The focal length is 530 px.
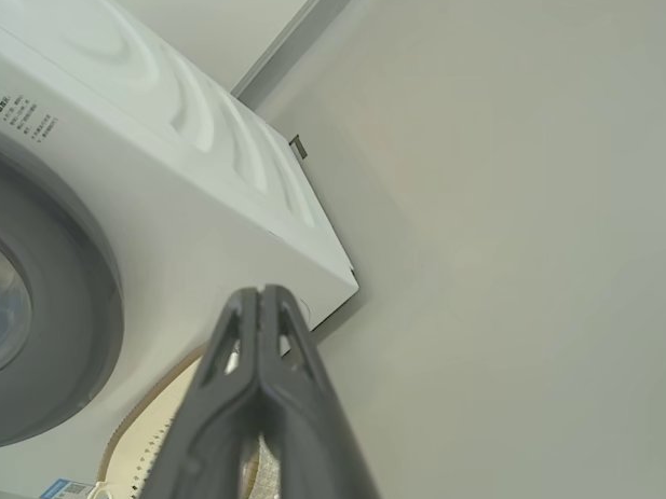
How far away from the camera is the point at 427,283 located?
2.246 ft

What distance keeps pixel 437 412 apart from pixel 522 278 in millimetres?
171

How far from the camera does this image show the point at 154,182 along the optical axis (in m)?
0.52

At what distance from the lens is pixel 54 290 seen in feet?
1.70

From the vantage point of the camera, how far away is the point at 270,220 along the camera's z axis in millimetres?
624

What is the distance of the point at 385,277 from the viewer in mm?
735

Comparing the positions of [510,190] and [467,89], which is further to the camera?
[467,89]

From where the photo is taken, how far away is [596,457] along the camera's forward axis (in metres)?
0.47

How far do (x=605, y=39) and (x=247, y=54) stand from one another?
2.386 ft

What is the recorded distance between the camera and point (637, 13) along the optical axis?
2.237 ft

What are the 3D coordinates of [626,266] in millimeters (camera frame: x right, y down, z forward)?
(275, 17, 539)

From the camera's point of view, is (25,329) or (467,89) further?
(467,89)

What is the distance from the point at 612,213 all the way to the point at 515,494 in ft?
0.96

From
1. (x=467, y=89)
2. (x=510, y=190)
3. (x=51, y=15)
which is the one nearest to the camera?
(x=51, y=15)

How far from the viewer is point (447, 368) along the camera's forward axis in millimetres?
606

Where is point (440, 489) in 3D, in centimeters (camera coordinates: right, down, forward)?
(10.7, 24.2, 53.9)

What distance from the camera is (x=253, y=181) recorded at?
0.68 meters

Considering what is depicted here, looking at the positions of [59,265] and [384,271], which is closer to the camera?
[59,265]

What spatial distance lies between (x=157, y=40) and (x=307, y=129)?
1.096 ft

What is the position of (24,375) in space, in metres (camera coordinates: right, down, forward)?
(-0.370, 0.151, 0.591)

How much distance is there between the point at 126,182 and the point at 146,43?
37.7 cm

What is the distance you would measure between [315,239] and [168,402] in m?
0.30

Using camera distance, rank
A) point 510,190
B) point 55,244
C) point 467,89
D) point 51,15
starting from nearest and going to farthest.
point 55,244 < point 51,15 < point 510,190 < point 467,89
